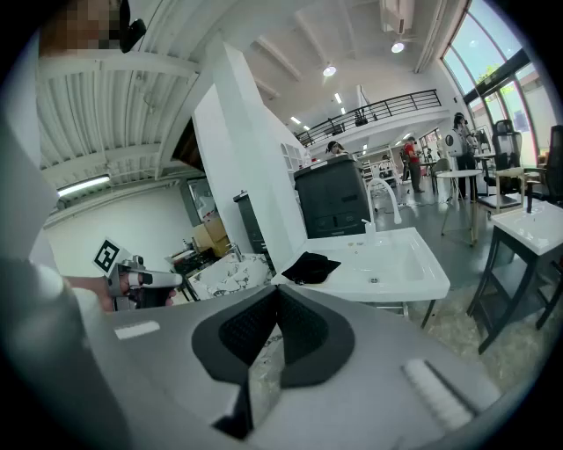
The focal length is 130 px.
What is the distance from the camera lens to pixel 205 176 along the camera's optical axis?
229.2cm

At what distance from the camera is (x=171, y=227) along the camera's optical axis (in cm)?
307.5

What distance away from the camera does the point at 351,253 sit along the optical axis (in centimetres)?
72.6

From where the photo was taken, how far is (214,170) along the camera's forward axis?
5.105 feet

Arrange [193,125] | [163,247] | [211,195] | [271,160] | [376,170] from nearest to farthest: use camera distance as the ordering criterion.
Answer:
[271,160] → [193,125] → [211,195] → [163,247] → [376,170]

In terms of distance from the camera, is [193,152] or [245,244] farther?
[193,152]

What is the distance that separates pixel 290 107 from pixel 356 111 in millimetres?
2665

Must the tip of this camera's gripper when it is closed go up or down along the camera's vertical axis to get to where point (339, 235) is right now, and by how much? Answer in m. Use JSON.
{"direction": "down", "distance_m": 0.063}

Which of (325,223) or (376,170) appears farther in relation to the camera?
(376,170)

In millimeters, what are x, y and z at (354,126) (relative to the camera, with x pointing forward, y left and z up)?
(4299, -3117, 3874)

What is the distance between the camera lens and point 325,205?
3.472 ft

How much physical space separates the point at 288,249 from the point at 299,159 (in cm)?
269.5

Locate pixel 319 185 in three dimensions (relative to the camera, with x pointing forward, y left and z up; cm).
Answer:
(103.8, -33.8, 29.7)

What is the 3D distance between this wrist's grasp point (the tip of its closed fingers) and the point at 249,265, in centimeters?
83.3

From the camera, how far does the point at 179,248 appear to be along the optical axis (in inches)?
124.50

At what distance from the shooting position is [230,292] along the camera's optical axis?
2.374 ft

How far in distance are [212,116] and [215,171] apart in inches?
36.06

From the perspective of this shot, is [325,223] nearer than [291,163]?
Yes

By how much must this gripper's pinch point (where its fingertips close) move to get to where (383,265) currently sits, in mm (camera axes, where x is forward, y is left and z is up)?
(495, -582, -191)

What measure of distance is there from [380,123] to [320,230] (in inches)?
216.89

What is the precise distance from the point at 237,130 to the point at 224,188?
3.255ft

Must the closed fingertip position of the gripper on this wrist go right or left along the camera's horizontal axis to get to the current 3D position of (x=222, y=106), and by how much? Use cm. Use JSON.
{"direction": "left", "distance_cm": 41.0}

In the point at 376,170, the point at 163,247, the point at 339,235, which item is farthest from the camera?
the point at 376,170

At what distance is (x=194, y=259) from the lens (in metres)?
1.410

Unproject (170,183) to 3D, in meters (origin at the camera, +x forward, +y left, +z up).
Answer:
(3.092, 3.042, 1.077)

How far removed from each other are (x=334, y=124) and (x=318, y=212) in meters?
5.822

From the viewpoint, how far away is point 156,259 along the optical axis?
8.695 feet
